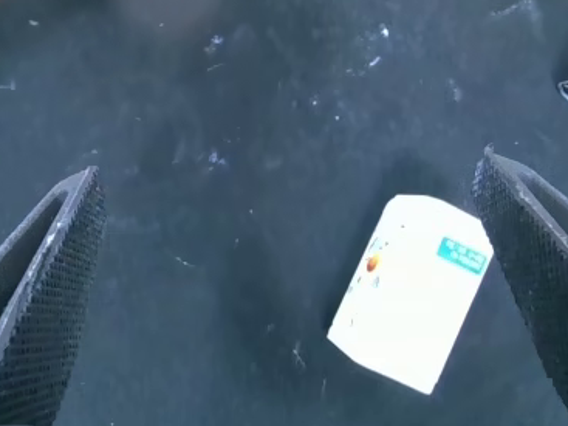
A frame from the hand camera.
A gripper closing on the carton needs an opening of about 2 inches.
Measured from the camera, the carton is 8 inches away.
